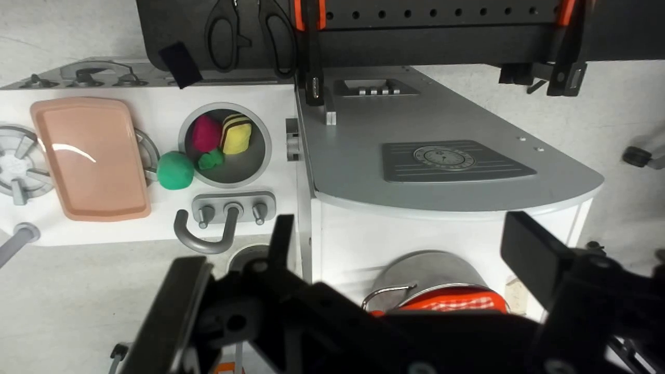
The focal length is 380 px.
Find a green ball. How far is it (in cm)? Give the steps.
Pixel: (174, 165)
Opposite edges: (175, 151), (175, 189)
Span in pixels = 189 - 151 = 38 px
Physical span ~ 6.5 cm
Distance from the camera = focal length * physical span / span in pixels = 380 * 6.5 / 38 = 65.0 cm
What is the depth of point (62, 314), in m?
1.393
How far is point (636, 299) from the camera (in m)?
0.098
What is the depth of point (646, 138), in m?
1.279
